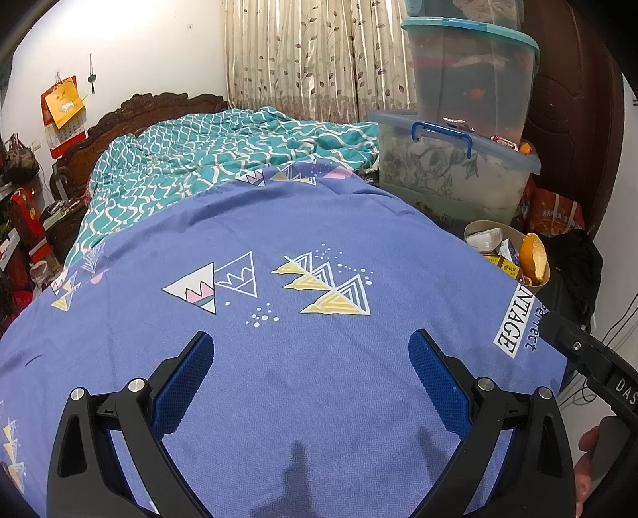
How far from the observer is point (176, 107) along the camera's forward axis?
1.62 meters

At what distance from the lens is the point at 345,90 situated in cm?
117.7

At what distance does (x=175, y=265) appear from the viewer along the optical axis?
36.1 centimetres

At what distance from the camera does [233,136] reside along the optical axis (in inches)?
53.21

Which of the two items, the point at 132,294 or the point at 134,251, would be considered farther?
the point at 134,251

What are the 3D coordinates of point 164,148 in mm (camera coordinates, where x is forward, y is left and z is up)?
(1375, 1074, 863)

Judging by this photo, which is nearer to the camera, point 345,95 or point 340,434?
point 340,434

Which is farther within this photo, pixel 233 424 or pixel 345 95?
pixel 345 95

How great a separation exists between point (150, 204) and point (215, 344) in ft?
2.29

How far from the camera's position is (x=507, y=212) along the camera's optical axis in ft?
1.44

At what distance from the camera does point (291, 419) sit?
7.17 inches

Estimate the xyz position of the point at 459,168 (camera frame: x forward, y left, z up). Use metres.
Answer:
(0.465, -0.344, 0.233)

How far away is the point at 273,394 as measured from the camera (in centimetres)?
20.1

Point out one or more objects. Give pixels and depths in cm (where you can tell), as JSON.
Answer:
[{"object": "blue bedsheet", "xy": [279, 239], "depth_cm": 39.9}, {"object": "orange peel", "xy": [532, 257]}, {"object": "beige bin", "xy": [544, 277]}]

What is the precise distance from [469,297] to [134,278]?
516 mm

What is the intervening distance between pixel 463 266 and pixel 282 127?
4.063 ft

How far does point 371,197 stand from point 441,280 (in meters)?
0.24

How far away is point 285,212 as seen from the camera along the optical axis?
1.551 feet
